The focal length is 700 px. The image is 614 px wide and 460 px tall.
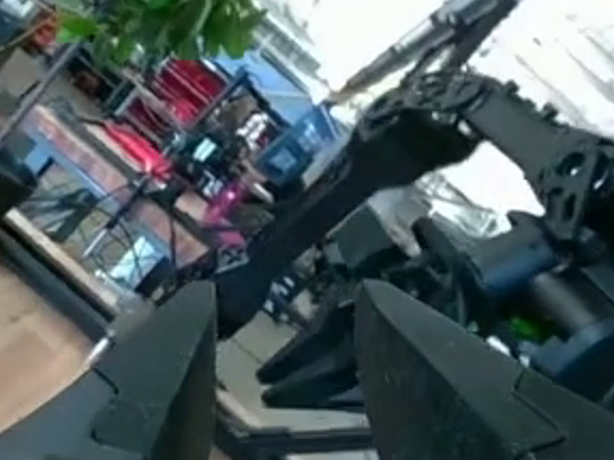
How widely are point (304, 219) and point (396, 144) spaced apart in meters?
0.12

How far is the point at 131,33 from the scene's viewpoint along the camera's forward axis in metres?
0.60

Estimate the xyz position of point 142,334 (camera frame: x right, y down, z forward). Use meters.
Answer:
(-0.020, 0.013, 0.083)

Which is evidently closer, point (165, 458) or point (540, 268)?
point (165, 458)

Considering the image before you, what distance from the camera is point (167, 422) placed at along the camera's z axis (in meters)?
0.07

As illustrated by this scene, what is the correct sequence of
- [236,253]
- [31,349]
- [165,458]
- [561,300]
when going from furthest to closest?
[236,253]
[31,349]
[561,300]
[165,458]

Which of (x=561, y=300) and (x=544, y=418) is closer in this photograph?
(x=544, y=418)

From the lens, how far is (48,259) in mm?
777

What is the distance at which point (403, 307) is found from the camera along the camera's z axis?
97 millimetres

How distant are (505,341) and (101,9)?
428 mm

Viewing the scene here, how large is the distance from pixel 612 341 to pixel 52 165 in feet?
5.46

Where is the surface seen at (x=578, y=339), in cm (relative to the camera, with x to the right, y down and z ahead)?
(14.2, 5.7, 38.6)

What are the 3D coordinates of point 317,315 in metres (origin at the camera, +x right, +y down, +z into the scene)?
(0.006, 0.058, 0.485)

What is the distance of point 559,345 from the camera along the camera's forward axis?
0.39 metres

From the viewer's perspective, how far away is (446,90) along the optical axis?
628mm

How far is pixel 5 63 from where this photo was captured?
4.86 metres

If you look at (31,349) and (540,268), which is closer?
(540,268)

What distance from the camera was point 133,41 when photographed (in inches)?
23.85

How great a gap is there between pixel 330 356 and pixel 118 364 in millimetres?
393

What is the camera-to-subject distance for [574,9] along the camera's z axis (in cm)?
361.9

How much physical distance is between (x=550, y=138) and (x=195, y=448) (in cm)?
46.2

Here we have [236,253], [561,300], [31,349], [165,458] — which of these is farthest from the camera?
[236,253]

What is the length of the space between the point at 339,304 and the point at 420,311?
377 millimetres
